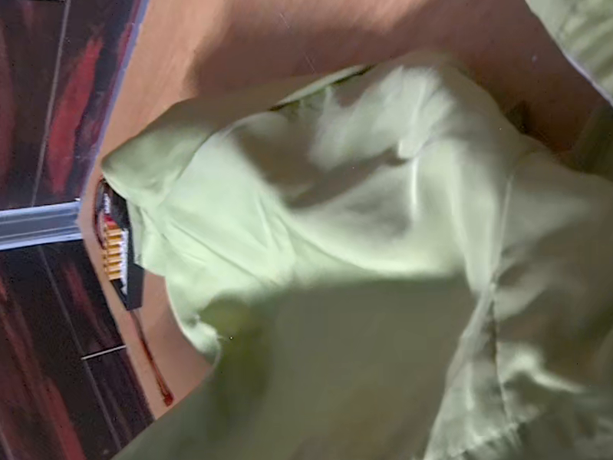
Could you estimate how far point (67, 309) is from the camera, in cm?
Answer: 94.2
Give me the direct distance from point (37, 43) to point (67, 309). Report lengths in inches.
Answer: 17.6
